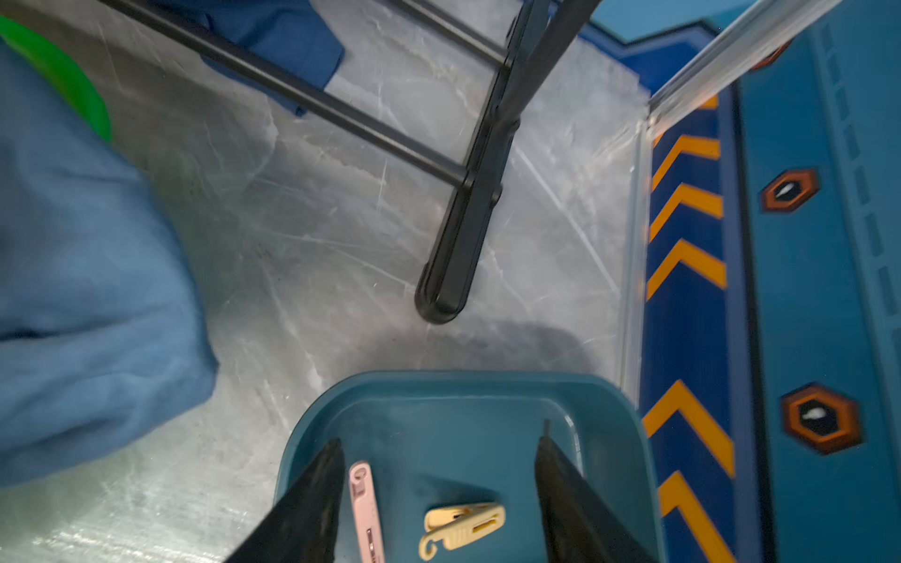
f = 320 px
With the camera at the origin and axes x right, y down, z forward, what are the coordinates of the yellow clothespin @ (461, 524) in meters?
(0.014, 0.158, 0.213)

